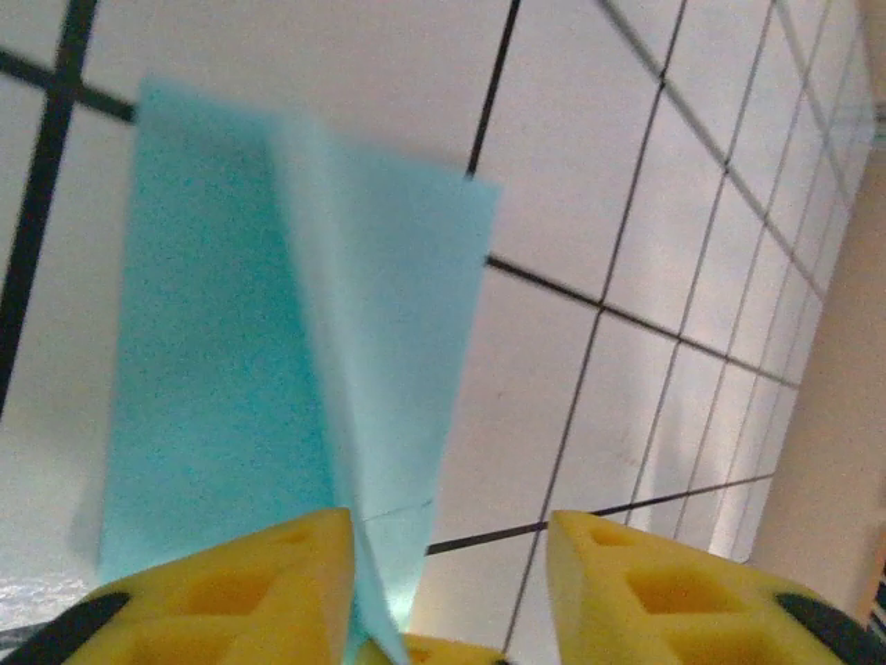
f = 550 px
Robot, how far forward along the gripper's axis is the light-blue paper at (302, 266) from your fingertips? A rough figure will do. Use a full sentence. The gripper's remaining advance to be level with the light-blue paper at (302, 266) is 5 cm.
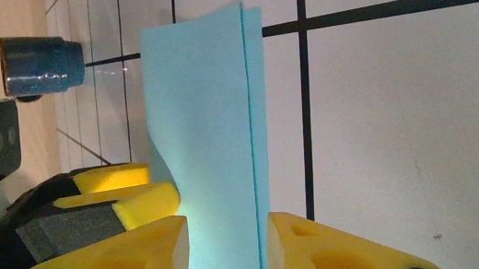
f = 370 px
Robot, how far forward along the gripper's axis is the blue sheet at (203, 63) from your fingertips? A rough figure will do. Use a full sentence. The gripper's remaining advance to be level with the blue sheet at (203, 63) is 10 cm.
